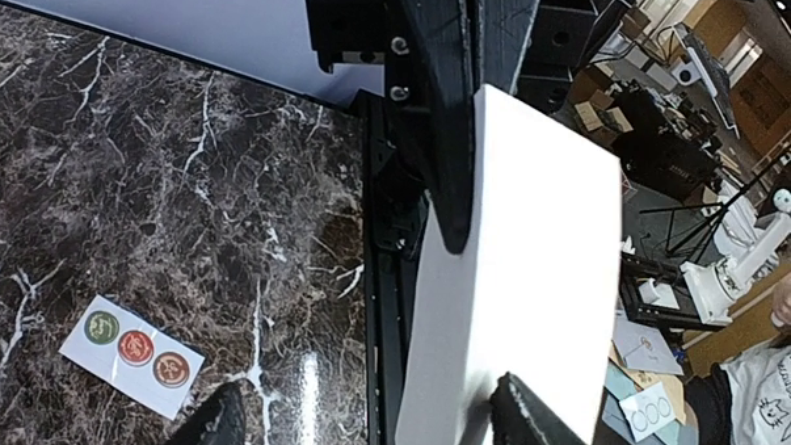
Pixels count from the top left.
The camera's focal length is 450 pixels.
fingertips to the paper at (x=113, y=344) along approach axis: 17 centimeters.
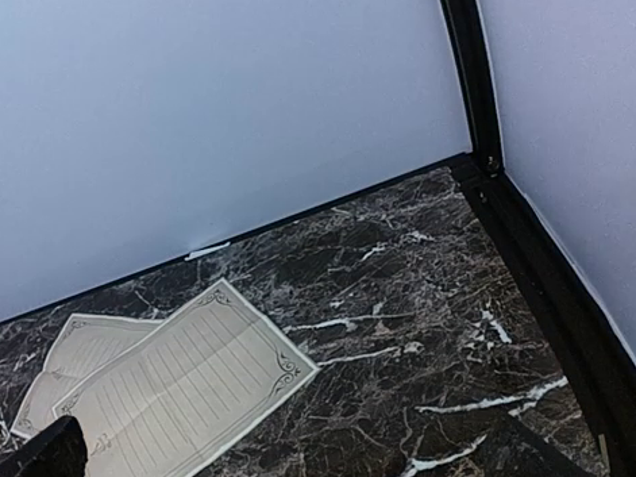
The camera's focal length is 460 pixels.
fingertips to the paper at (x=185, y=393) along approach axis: 23 centimeters.
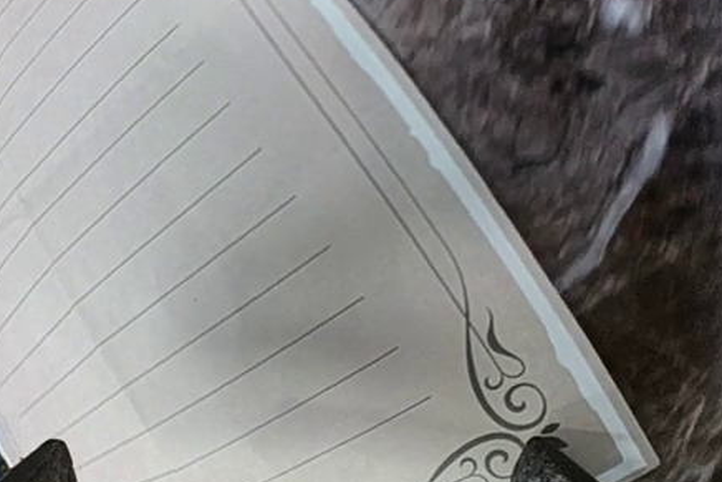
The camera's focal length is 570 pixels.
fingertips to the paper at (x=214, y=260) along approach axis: 4 centimeters.
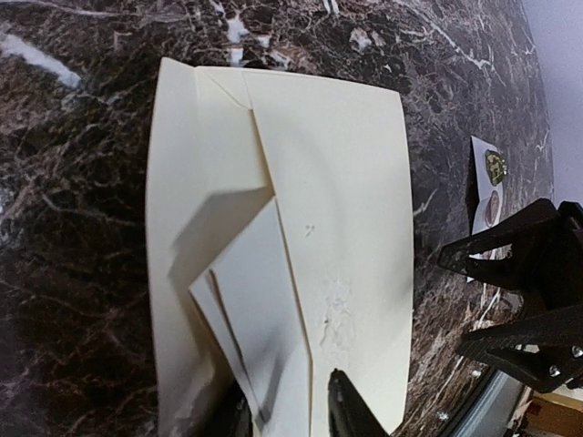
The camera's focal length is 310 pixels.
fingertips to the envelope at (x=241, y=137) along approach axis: 4 centimeters.
